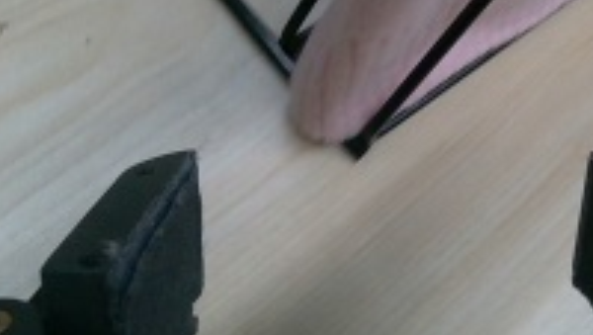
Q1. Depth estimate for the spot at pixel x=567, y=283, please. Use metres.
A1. Around 0.158 metres

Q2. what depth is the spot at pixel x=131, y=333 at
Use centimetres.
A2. Around 7.3 centimetres

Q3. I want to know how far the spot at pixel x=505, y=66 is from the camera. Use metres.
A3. Around 0.179 metres

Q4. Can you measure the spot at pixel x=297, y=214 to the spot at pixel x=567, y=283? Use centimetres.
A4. Around 7.0 centimetres

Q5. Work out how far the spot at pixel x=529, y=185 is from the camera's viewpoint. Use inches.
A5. Around 6.5 inches

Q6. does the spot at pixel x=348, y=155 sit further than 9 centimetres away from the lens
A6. Yes

